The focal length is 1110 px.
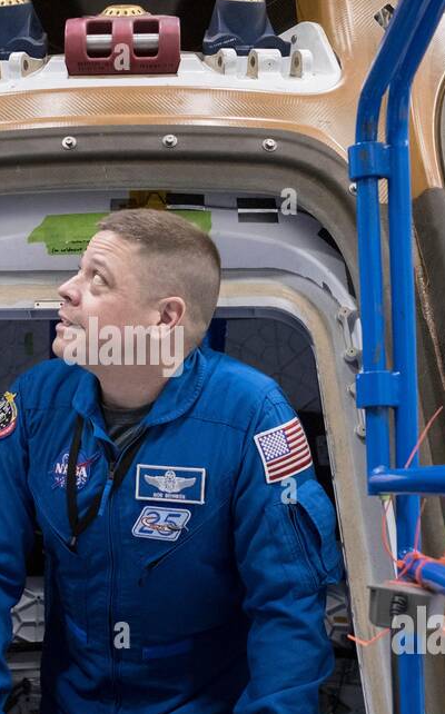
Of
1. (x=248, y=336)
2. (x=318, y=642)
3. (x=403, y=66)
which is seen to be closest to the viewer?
(x=403, y=66)

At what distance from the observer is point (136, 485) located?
7.65 feet

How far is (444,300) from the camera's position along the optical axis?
2.29 meters

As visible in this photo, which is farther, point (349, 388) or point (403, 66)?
point (349, 388)

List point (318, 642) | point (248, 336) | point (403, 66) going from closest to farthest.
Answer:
point (403, 66)
point (318, 642)
point (248, 336)

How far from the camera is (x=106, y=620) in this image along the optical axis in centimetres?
237

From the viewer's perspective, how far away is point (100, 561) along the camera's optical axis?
7.71 feet

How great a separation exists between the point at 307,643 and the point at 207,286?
0.76 metres

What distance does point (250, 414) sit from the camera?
238 cm

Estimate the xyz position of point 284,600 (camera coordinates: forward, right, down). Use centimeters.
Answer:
(224, 12, 49)

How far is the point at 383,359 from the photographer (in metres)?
1.83

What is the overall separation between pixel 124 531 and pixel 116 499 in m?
0.07

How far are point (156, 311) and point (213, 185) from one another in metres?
0.29

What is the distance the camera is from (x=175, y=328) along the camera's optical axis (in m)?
2.36

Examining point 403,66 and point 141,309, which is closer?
point 403,66

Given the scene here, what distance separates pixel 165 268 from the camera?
233cm

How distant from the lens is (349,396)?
90.3 inches

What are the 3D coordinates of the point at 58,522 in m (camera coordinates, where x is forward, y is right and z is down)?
(2.38, -0.36, 0.36)

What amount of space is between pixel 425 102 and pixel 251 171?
455 mm

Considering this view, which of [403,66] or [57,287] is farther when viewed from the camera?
[57,287]

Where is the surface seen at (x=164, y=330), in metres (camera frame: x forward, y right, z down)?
(2.34, -0.12, -0.05)

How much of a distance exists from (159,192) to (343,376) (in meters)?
0.59

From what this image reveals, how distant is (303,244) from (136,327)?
1.37ft
